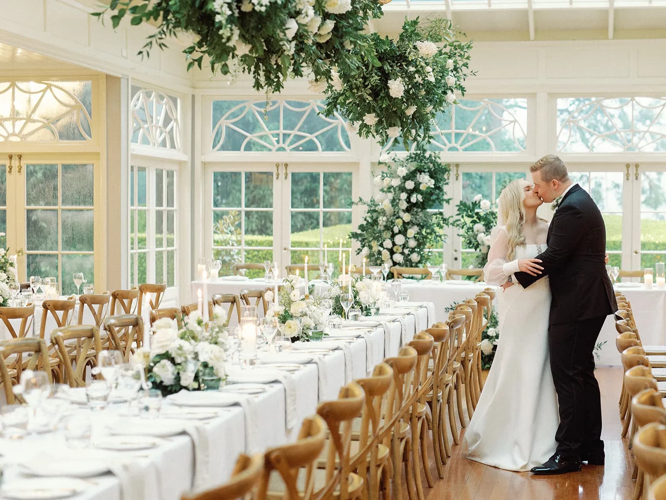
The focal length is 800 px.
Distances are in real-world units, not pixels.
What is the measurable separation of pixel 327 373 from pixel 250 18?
1.83 m

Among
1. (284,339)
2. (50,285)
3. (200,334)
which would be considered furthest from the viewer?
(50,285)

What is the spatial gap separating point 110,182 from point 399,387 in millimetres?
6423

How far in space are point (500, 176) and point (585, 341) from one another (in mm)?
6492

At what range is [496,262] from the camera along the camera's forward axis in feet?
16.3

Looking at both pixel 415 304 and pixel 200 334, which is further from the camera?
pixel 415 304

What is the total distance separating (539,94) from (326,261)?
3653mm

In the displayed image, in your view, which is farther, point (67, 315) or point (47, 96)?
point (47, 96)

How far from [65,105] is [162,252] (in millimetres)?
2351

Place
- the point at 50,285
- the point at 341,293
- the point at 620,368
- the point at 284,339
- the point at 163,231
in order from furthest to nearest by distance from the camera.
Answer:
the point at 163,231 > the point at 620,368 > the point at 50,285 > the point at 341,293 > the point at 284,339

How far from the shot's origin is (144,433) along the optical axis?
266cm

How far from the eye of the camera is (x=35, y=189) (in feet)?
31.2

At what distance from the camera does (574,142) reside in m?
10.8

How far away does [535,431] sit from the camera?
5.04 meters

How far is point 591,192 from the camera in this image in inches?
429

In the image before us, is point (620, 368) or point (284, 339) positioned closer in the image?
point (284, 339)

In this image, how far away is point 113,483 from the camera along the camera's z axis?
7.29 feet

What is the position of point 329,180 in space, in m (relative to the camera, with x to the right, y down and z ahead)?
(-0.06, -0.99, 11.43)

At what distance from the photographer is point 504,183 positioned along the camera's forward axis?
10812mm

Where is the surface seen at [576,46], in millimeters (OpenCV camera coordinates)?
(3233, -2703, 10641)

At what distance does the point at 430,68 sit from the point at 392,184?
4.93 m

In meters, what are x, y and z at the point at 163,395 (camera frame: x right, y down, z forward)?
(-0.69, 0.59, 3.28)

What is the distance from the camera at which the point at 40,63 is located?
9.09 metres
